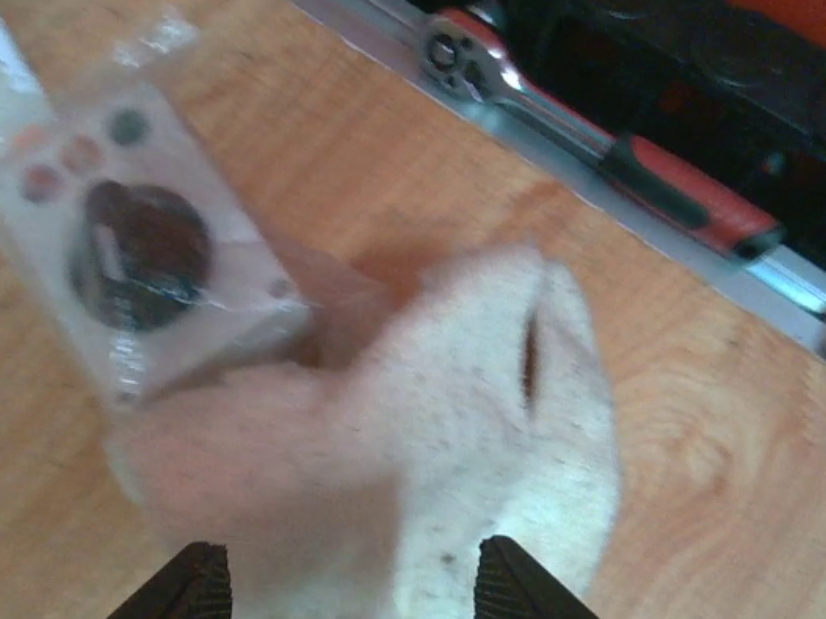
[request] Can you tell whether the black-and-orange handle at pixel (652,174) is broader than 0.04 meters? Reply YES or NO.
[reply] NO
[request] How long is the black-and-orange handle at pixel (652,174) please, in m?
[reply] That's around 0.064 meters.
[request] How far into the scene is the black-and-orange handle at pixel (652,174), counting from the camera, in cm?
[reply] Looks like 21.6 centimeters.
